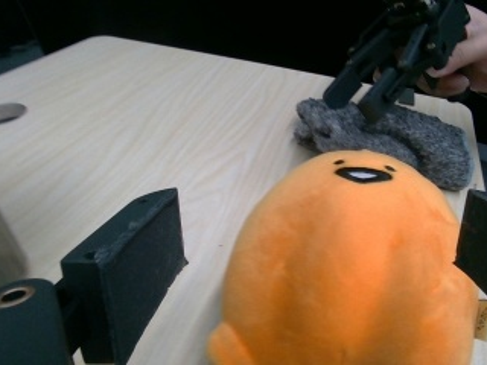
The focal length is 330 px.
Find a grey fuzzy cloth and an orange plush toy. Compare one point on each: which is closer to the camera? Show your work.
Grey fuzzy cloth: pixel (410, 136), depth ≈ 30.2 cm
Orange plush toy: pixel (350, 292), depth ≈ 12.7 cm
Comparison: 12.7 < 30.2
Answer: orange plush toy
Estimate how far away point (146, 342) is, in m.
0.20
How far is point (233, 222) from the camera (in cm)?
26.9
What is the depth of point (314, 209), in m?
0.15
